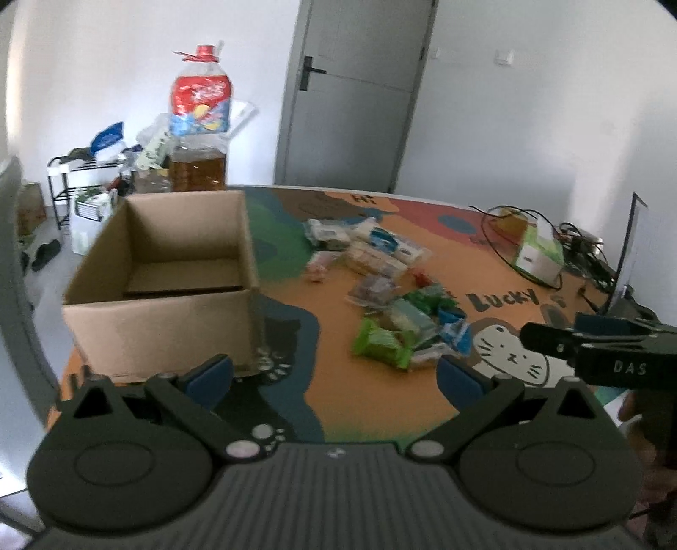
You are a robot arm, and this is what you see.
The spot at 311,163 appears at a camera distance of 1996 mm.
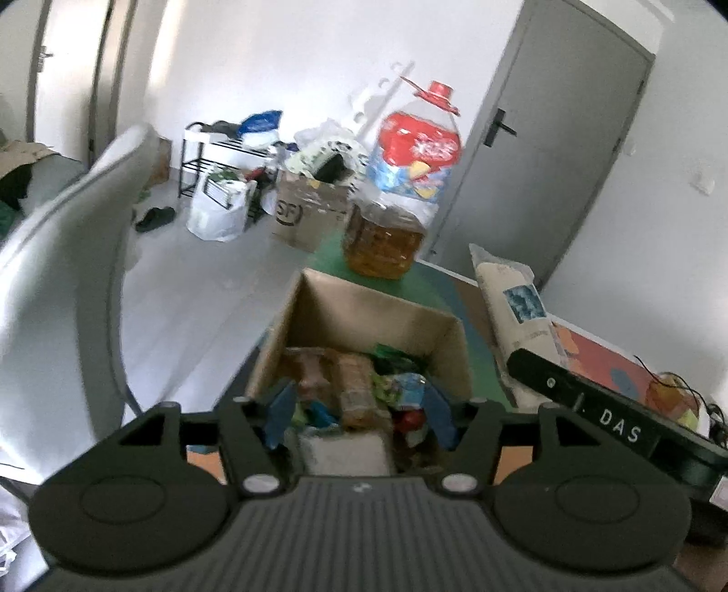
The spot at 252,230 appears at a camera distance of 1876 mm.
